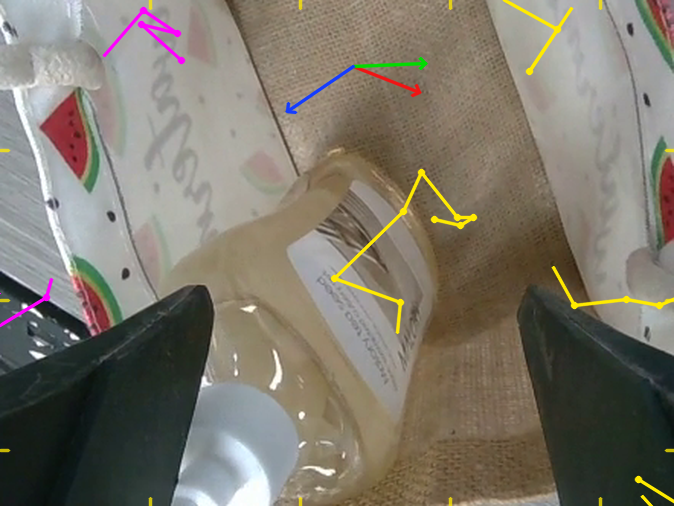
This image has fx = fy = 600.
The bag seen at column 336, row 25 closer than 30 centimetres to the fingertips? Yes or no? yes
